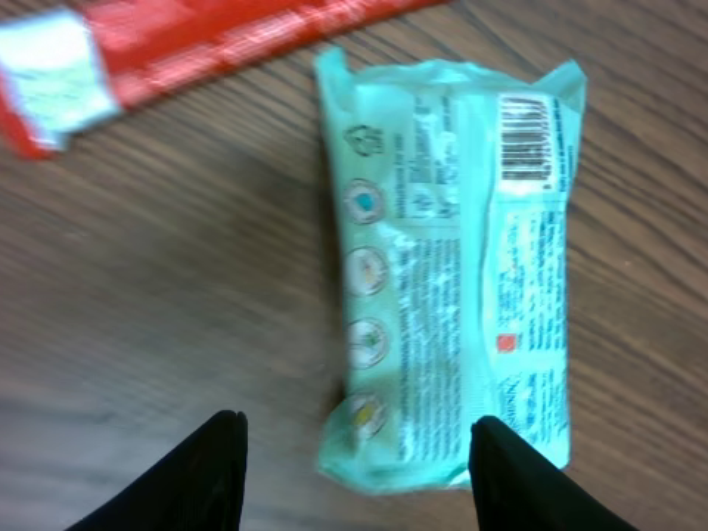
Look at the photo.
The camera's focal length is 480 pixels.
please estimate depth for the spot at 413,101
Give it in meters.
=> Around 0.13 meters.
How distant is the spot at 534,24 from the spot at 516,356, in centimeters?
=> The distance is about 11 centimeters.
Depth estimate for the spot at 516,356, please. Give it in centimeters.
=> Close to 14 centimeters.
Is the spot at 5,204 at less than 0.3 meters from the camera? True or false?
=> true
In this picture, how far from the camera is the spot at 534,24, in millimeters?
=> It's roughly 152 millimeters from the lens.
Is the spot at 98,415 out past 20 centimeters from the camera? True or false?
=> false
